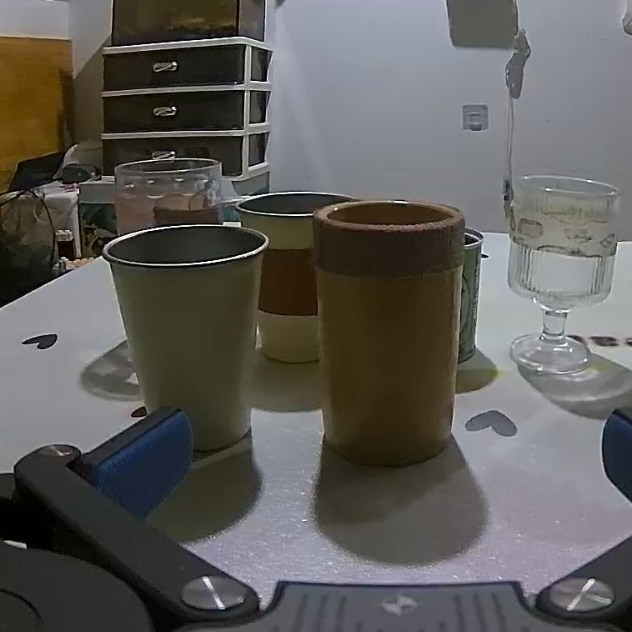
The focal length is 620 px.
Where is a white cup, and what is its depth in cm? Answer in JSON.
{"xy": [188, 285], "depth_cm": 26.5}
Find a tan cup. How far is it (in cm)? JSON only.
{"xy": [387, 258], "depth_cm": 26.5}
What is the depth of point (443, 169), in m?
1.366
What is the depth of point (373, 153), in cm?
137.4
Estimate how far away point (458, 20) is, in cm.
126.9
